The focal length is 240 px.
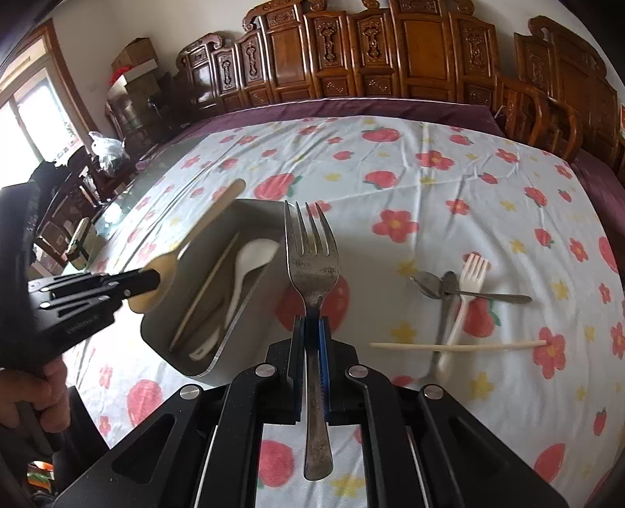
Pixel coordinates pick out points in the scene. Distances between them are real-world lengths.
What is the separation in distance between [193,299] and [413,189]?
33.6cm

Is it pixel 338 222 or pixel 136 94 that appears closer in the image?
pixel 338 222

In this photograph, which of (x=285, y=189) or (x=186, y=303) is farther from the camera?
(x=285, y=189)

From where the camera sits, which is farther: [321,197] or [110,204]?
[110,204]

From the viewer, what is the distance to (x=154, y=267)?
17.8cm

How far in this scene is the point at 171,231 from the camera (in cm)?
39.7

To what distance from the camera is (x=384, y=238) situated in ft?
0.909

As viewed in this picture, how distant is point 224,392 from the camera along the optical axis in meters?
0.071

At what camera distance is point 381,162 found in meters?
0.379

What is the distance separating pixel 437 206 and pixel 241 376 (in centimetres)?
31.1

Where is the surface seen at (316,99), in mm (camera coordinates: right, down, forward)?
(24, -826, 1101)

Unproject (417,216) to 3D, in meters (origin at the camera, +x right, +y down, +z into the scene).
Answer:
(0.134, -0.049, 0.287)

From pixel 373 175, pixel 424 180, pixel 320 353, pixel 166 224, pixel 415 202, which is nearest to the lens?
pixel 320 353

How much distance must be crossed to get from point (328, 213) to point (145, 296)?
0.800 ft

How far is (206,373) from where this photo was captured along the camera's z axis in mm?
163

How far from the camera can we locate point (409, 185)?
1.073ft

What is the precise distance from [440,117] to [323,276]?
894mm

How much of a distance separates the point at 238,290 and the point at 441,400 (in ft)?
0.778

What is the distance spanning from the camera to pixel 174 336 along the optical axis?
248mm

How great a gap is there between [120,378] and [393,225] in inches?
16.88

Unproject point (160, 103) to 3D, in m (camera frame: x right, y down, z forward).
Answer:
(-1.094, -1.112, 1.243)

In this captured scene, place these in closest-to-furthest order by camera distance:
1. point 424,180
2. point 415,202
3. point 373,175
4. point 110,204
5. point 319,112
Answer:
point 415,202
point 424,180
point 373,175
point 110,204
point 319,112

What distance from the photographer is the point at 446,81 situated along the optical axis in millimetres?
751
